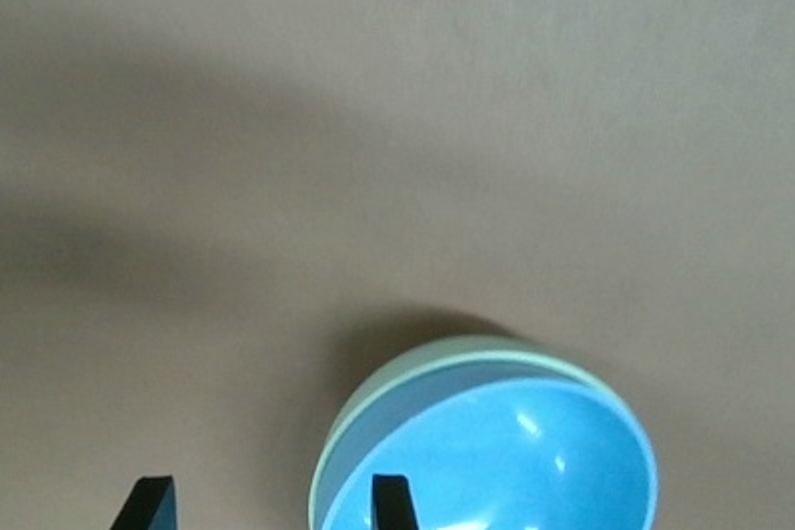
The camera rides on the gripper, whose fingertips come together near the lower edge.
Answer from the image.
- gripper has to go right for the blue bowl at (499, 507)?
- Yes.
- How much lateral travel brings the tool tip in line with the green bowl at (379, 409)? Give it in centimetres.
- Around 3.0 cm to the right.
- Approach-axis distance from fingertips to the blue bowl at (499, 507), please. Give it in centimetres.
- Approximately 15.9 cm.
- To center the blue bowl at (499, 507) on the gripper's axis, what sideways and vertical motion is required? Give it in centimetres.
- Shift 8.5 cm to the right and 7.2 cm down.
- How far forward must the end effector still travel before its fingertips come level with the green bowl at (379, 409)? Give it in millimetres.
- Roughly 106 mm ahead of the tips.
